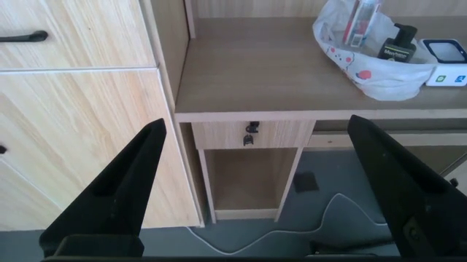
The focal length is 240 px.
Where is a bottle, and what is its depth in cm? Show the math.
Pixel: (398, 50)
Edge pixels: (386, 40), (414, 45)
Apparent size = sqrt((414 - 386)^2 + (45 - 40)^2) = 28 px
Actual size ≈ 5.9 cm
Depth = focal length * actual size / apparent size = 240 * 5.9 / 28 = 50.6 cm
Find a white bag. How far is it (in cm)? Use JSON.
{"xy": [390, 80], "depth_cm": 51.0}
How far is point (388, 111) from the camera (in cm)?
52.8
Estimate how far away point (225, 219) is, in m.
1.059
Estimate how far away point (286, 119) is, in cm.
53.3
